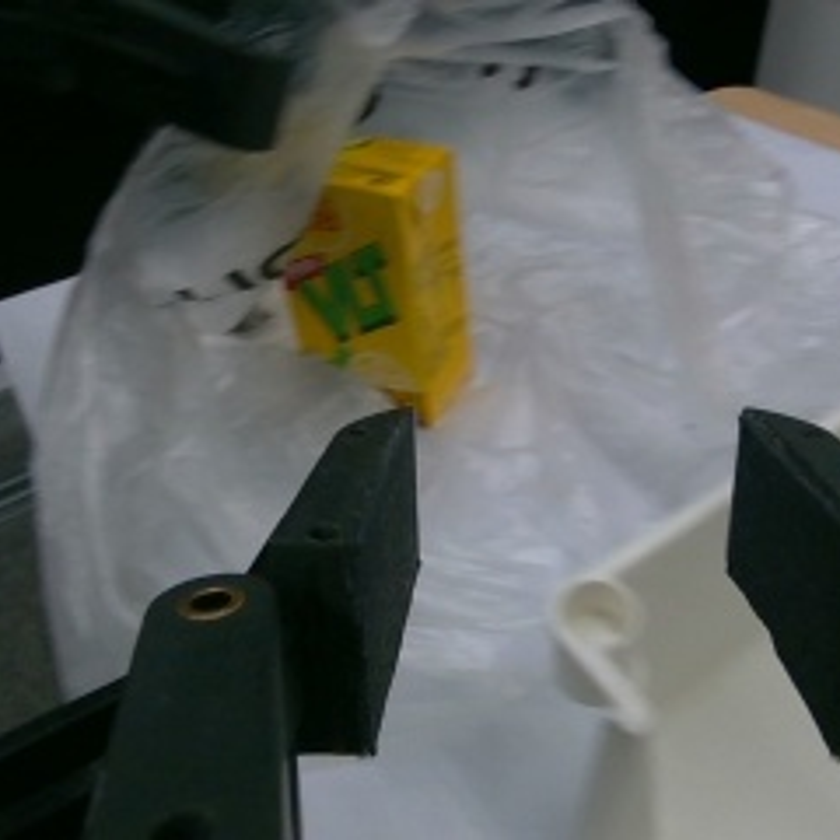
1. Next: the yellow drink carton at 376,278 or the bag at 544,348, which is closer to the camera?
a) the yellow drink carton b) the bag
a) the yellow drink carton
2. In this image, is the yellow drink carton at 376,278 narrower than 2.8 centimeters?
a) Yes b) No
b) No
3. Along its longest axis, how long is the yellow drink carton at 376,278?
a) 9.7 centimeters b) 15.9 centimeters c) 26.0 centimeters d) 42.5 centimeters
a) 9.7 centimeters
